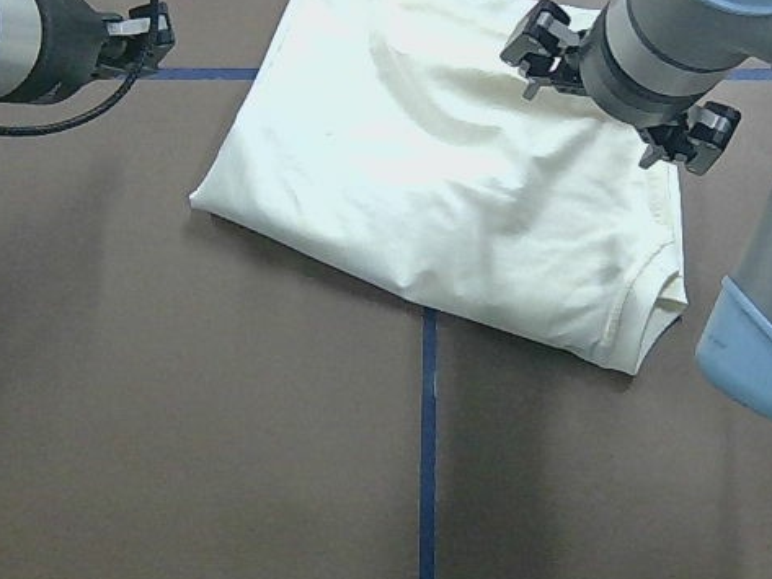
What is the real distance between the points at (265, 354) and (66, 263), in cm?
16.4
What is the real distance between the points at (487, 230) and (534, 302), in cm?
6.5
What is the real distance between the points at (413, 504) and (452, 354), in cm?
10.8
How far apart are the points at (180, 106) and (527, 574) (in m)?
0.437
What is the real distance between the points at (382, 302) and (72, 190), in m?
0.252
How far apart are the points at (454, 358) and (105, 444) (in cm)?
25.1
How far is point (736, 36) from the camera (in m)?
0.517
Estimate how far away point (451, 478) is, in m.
0.787
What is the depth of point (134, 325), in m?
0.825
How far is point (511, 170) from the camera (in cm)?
84.2
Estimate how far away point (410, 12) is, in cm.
88.9
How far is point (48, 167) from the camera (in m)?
0.865
